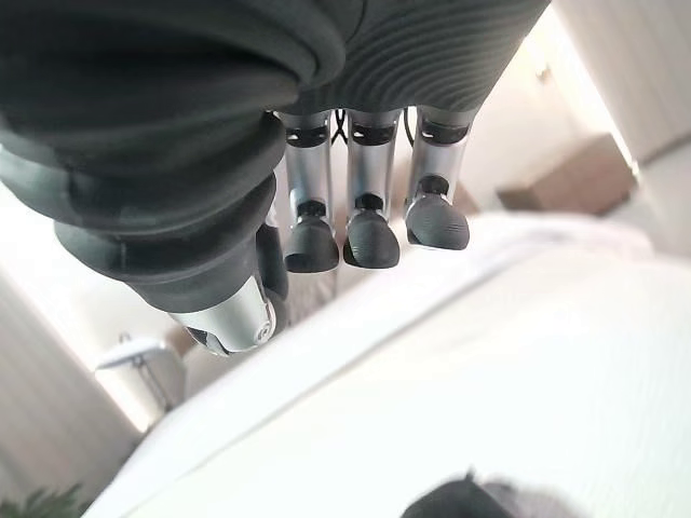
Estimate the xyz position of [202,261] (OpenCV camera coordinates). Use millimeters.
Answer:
(-27, -3, 72)

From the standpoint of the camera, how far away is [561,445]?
0.338 meters

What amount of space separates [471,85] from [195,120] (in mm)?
77

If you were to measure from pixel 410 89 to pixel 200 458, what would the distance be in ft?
3.032

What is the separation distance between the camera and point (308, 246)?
0.150 meters

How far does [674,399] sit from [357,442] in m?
0.375

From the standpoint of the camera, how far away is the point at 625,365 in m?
0.373

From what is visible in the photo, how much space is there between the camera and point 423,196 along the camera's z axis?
14.1cm

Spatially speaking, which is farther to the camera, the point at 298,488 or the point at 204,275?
the point at 298,488

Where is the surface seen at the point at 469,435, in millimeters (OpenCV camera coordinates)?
(171, 195, 414)

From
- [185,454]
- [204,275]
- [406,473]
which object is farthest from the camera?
[185,454]

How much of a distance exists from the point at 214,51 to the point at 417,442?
0.498 m

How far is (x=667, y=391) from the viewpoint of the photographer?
32.2 cm

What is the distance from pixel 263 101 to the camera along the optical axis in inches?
2.31

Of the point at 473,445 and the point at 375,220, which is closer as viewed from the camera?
the point at 375,220

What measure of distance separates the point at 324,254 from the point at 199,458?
847 mm

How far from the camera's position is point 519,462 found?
0.349m

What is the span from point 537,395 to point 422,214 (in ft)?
1.238

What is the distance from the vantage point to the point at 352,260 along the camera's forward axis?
0.153 metres

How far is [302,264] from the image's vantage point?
0.149 meters

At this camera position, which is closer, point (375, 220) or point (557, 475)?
point (375, 220)

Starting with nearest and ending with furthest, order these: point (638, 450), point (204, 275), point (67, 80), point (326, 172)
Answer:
1. point (67, 80)
2. point (204, 275)
3. point (326, 172)
4. point (638, 450)

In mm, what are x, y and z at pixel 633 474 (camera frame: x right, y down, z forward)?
(256, 167, 280)
